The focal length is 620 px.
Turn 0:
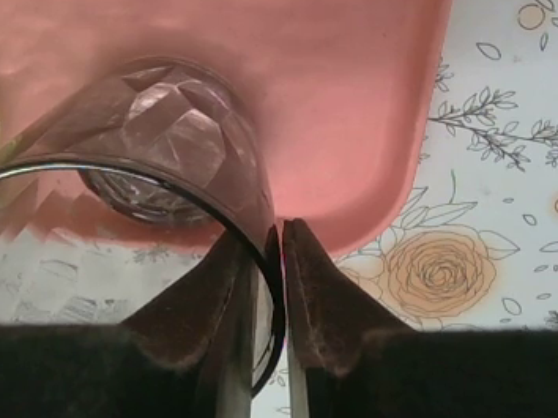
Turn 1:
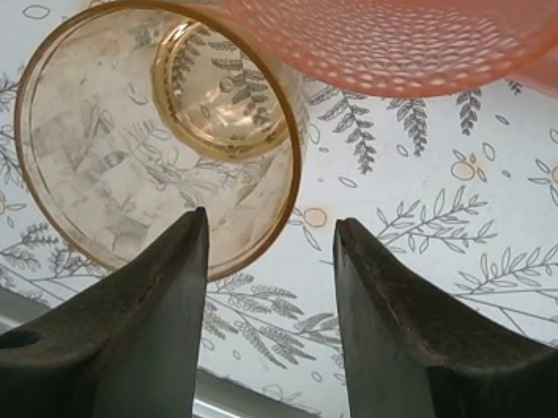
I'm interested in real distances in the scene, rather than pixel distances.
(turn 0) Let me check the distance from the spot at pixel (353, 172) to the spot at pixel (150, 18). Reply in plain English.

About 3.0 in apart.

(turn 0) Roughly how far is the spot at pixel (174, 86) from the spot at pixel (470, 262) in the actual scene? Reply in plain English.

Best guess: 4.7 in.

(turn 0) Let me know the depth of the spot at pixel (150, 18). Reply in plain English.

About 6.6 in.

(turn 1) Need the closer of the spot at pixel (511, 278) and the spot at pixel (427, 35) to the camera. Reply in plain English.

Should be the spot at pixel (427, 35).

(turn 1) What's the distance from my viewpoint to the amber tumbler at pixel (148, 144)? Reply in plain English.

Looks like 9.2 in.

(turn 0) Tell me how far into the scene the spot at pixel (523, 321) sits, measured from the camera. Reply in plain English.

9.0 in.

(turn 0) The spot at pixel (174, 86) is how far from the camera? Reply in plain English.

It's roughly 6.2 in from the lens.

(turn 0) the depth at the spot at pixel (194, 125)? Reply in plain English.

Approximately 5.5 in.

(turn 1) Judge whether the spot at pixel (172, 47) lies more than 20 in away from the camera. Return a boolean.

False

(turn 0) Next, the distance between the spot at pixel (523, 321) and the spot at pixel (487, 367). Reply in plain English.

Straight line: 8.2 in.

